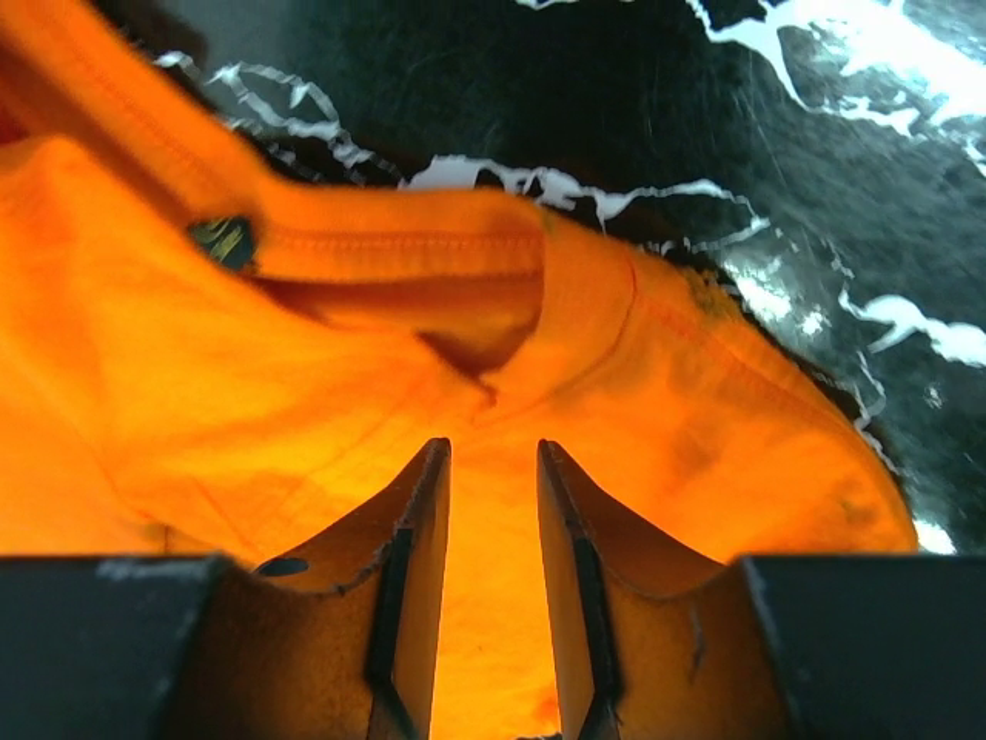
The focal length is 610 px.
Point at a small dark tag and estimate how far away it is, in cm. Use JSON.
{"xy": [227, 239], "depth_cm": 14.0}
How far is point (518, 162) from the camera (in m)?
0.12
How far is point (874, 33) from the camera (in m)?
0.09
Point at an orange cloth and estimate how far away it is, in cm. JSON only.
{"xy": [193, 407], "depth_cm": 19.3}
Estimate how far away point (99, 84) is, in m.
0.13
